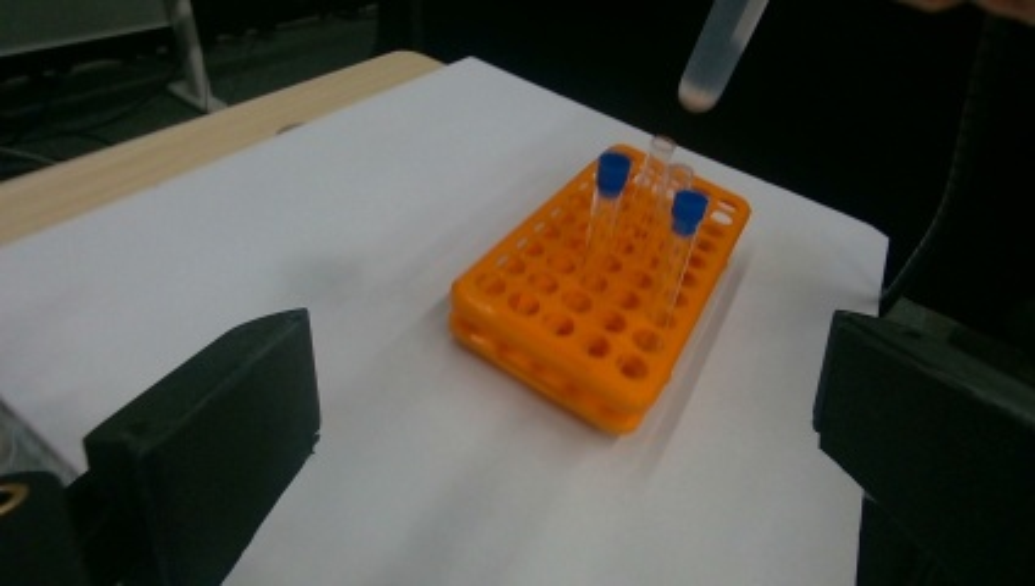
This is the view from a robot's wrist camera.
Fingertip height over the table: 6.9 inches.
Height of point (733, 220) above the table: 1.8 inches.
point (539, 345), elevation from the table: 1.8 inches.
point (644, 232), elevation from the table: 1.9 inches.
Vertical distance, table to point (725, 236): 1.9 inches.
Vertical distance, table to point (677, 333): 1.9 inches.
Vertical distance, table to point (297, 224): 0.0 inches.
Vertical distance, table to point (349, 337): 0.0 inches.
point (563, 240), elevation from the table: 1.9 inches.
